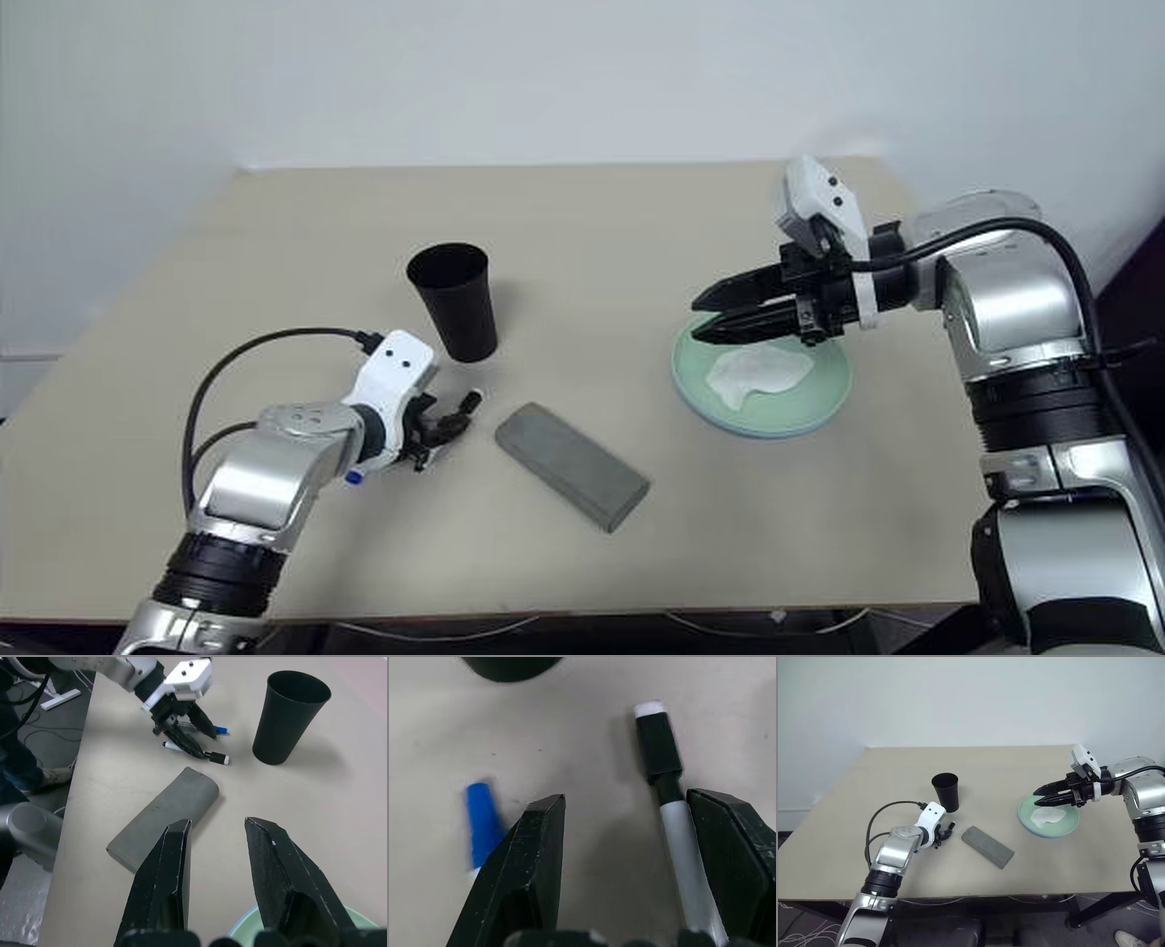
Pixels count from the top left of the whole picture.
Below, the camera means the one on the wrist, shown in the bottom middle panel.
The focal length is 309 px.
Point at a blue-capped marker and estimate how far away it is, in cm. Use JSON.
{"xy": [481, 821], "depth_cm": 12.1}
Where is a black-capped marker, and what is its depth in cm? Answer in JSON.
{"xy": [666, 782], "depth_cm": 11.2}
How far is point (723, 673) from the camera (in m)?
0.130
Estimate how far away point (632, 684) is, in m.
0.135
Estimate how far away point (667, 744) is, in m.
0.116
